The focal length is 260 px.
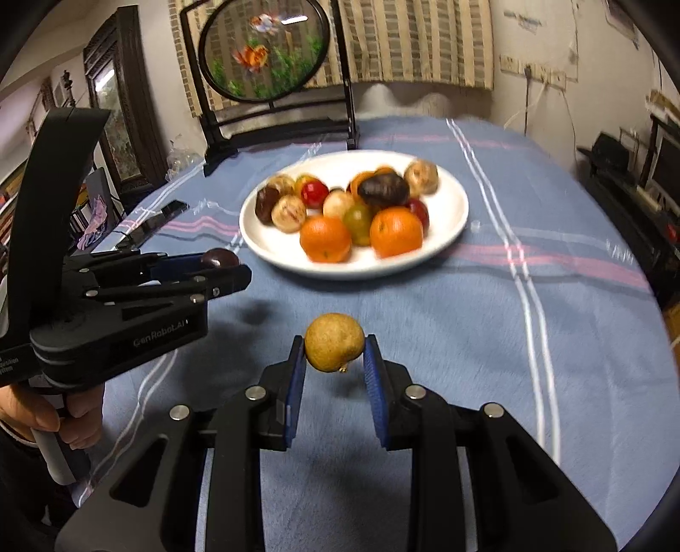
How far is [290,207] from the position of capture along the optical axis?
0.876 ft

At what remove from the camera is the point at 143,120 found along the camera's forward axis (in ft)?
3.327

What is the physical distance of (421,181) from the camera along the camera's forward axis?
29.0 centimetres

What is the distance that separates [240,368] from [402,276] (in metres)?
0.153

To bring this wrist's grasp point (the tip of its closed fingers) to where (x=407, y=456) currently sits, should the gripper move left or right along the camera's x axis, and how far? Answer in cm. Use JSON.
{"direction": "right", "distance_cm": 4.1}

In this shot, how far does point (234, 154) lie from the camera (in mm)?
561

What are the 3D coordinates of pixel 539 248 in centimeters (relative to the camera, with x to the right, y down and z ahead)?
(20.9, -3.0, 20.8)

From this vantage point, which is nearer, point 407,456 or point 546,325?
point 407,456

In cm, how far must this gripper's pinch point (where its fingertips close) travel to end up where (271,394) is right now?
5.7

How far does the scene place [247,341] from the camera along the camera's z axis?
200 millimetres

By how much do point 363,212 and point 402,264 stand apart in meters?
0.067

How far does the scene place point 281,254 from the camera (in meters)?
0.260

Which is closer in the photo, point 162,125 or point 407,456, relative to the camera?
point 407,456

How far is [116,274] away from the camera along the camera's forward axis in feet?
0.403

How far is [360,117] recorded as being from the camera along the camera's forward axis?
39.98 inches

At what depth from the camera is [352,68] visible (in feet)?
2.527

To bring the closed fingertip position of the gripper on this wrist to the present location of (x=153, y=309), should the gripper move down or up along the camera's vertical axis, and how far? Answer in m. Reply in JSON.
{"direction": "up", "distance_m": 0.024}

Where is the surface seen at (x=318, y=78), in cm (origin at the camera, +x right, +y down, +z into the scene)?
(-6.8, -76.2, 78.8)

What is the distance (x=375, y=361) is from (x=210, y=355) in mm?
158

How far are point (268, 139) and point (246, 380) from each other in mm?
527

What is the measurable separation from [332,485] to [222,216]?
0.351 m

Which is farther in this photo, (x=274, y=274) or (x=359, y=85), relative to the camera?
(x=359, y=85)

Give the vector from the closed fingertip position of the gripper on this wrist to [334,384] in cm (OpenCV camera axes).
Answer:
(-0.2, 3.6, 3.6)

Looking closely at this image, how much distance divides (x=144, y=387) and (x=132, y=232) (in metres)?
0.339

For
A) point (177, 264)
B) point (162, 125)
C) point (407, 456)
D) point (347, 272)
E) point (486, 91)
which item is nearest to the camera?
point (407, 456)

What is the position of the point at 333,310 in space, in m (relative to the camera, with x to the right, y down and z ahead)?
(-0.002, 0.027, 0.208)

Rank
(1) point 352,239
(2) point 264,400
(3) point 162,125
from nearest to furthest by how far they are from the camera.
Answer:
(2) point 264,400 < (1) point 352,239 < (3) point 162,125
